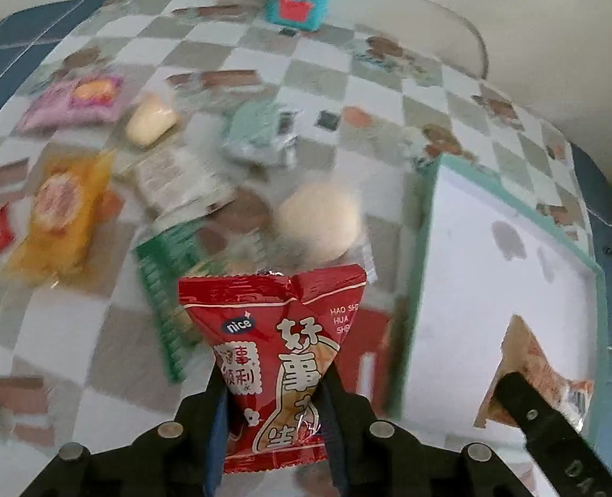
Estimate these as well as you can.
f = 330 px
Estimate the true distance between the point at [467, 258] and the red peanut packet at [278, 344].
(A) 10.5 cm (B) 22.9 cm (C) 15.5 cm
(B)
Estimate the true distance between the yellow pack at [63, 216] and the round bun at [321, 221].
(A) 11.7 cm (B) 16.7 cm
(B)
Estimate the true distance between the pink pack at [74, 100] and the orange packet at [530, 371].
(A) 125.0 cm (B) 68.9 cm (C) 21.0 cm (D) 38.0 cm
(D)
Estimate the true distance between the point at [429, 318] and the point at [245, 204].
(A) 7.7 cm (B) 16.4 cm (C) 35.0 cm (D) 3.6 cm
(B)
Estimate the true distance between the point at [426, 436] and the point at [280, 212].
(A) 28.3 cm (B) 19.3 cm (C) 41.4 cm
(B)
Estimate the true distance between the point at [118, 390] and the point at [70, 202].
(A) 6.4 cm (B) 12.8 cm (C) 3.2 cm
(B)
